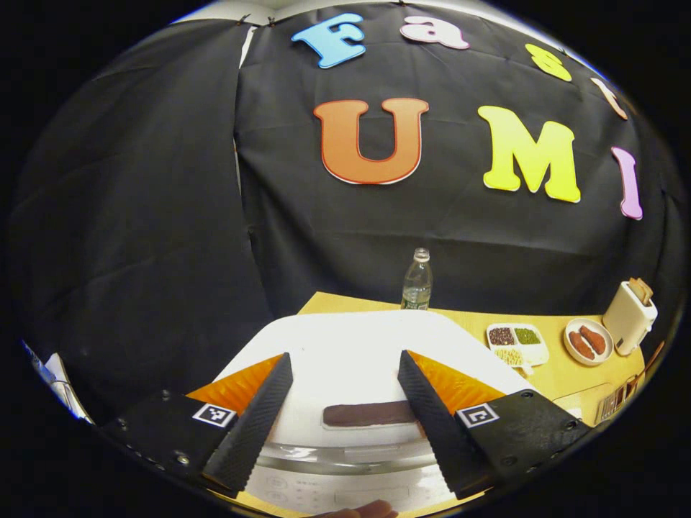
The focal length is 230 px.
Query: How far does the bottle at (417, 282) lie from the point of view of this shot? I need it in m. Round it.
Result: From the look of it, the bottle at (417, 282) is 0.45m from the camera.
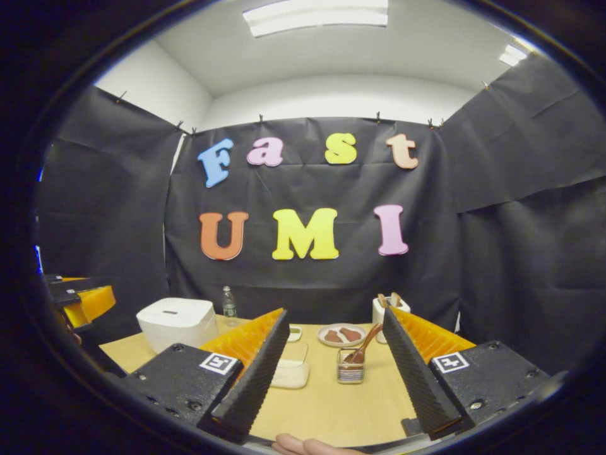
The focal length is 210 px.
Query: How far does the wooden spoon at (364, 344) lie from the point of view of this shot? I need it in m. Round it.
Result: From the look of it, the wooden spoon at (364, 344) is 0.45m from the camera.
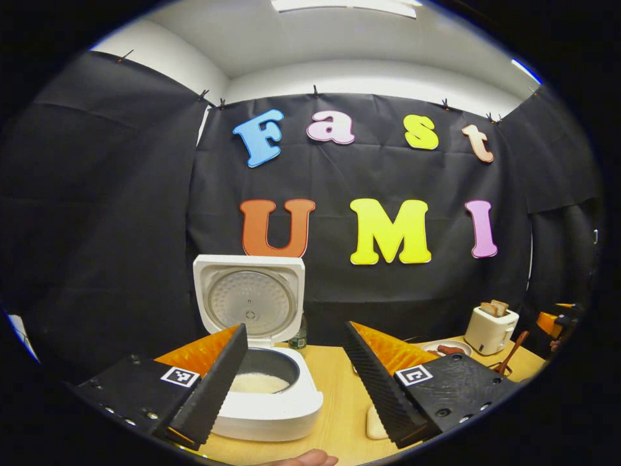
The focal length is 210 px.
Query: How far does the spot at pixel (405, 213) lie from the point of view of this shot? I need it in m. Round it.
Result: From the look of it, the spot at pixel (405, 213) is 0.78m from the camera.
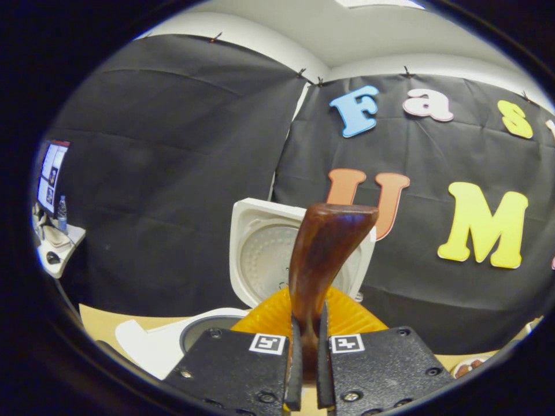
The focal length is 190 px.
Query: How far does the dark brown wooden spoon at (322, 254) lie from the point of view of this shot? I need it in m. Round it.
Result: From the look of it, the dark brown wooden spoon at (322, 254) is 0.08m from the camera.
